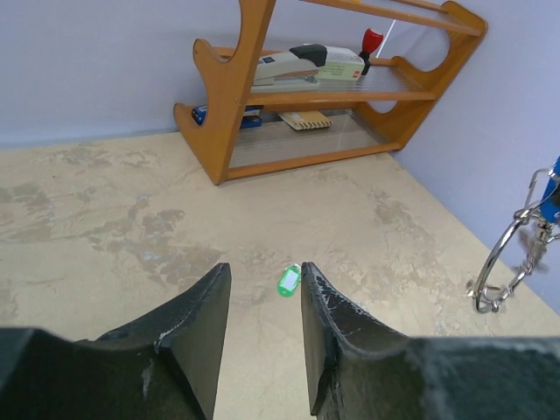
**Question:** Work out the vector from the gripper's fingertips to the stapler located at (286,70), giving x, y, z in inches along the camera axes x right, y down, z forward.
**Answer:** 0.4, -9.0, 13.4

